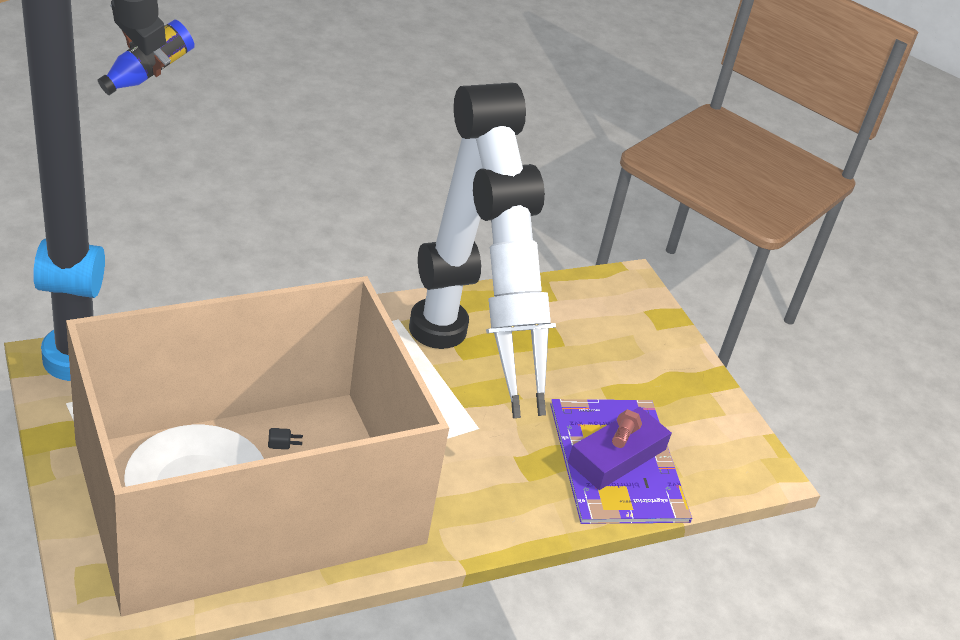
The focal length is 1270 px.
Estimate the distance between the camera and pixel (156, 433). Use a full sentence.
From the look of it, pixel (156, 433) is 1.77 metres from the camera.

How far is it from the box at (616, 460) over to the bolt at (626, 427)? Use a full sentence.
The straight-line distance between the box at (616, 460) and the bolt at (626, 427) is 0.05 metres.

Tell me the distance from the viewpoint to the book at (629, 492). Use a full sentence.
The distance between the lens and the book at (629, 492) is 1.81 metres.

does the box at (616, 460) sit further than 1 metre away from the lens
(yes/no)
yes

Tell which is farther away: the charger at (282, 438) or pixel (906, 137). Use a full sentence.
Checking the charger at (282, 438) against pixel (906, 137), the farther from the camera turns out to be pixel (906, 137).

